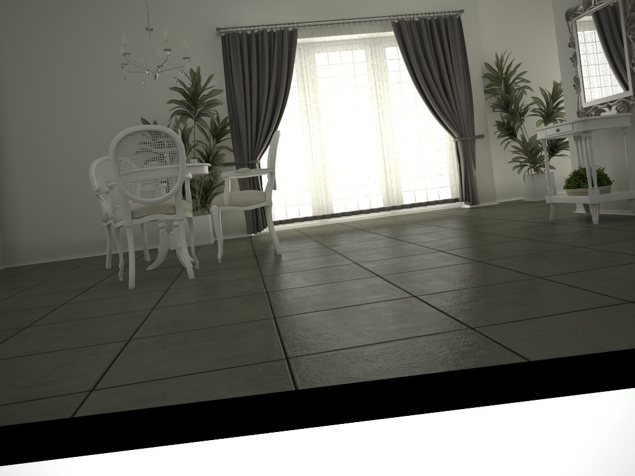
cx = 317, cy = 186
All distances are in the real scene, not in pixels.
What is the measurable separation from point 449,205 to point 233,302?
18.1 ft

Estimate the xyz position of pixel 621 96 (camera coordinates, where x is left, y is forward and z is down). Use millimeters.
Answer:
(-2387, 4296, -706)

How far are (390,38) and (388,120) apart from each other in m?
1.12

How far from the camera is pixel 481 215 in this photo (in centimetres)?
605

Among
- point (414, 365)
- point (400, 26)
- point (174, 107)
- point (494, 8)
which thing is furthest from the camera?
point (494, 8)

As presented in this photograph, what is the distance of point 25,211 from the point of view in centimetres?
670

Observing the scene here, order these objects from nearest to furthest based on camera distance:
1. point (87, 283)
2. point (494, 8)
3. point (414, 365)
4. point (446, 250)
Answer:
point (414, 365) → point (446, 250) → point (87, 283) → point (494, 8)

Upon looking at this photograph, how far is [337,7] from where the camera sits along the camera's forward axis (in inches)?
288

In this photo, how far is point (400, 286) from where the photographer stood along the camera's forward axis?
265cm

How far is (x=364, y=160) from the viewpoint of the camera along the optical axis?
23.7 feet

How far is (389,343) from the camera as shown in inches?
68.8

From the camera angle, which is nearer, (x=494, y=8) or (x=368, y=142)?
(x=368, y=142)

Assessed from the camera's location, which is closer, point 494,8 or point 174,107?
point 174,107

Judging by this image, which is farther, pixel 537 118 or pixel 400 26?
pixel 537 118

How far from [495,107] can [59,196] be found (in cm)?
572

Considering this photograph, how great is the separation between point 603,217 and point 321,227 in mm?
3508

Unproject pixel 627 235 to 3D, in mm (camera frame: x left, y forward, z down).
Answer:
(-1921, 3395, 304)

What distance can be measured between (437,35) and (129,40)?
13.1ft

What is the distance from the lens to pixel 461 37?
291 inches

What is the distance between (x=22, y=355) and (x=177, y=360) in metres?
0.77

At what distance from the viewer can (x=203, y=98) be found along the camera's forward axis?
636 cm

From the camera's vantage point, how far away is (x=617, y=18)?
4.25m

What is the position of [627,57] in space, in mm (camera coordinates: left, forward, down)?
(-2372, 4184, -986)
